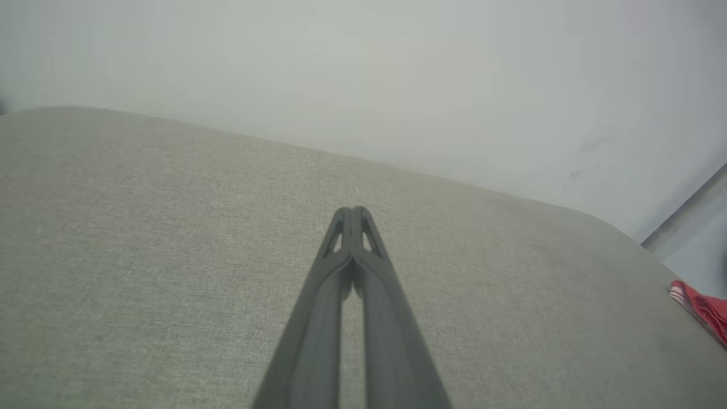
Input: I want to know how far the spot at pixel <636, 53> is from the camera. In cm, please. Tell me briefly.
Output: The spot at pixel <636, 53> appears at a camera distance of 61.2 centimetres.
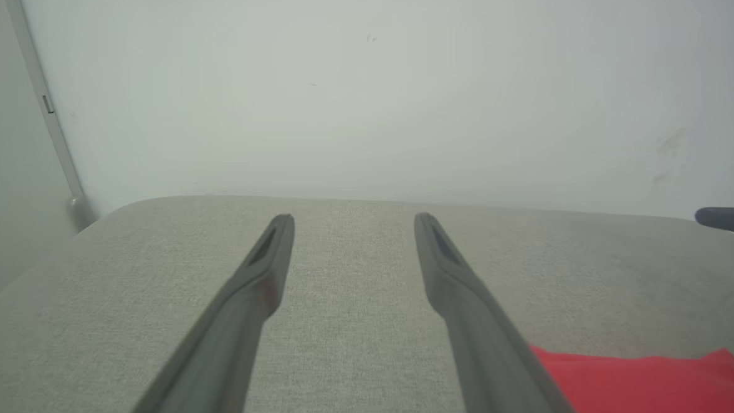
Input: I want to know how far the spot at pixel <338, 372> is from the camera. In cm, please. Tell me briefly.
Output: The spot at pixel <338, 372> appears at a camera distance of 23.2 centimetres.
